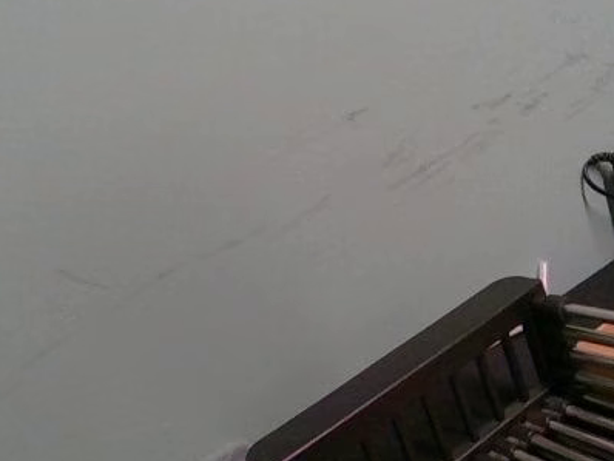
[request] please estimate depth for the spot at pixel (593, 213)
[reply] about 23.1 inches
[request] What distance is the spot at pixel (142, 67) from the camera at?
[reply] about 14.7 inches
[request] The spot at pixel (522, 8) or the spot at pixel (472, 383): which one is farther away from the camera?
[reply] the spot at pixel (522, 8)
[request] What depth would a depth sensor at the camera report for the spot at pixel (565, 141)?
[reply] about 21.8 inches
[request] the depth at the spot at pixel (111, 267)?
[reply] about 15.3 inches
